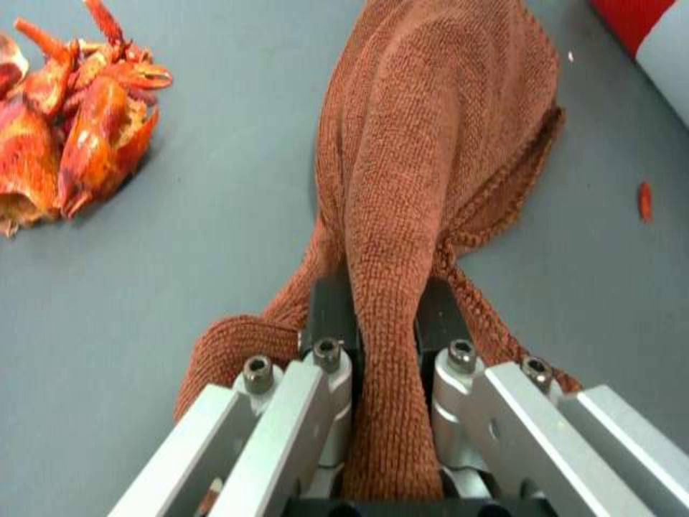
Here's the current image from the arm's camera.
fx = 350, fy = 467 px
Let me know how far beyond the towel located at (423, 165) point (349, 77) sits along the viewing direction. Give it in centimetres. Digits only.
3.9
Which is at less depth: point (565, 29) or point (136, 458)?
point (136, 458)
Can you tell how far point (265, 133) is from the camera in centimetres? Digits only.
17.5
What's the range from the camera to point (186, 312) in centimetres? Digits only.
13.0
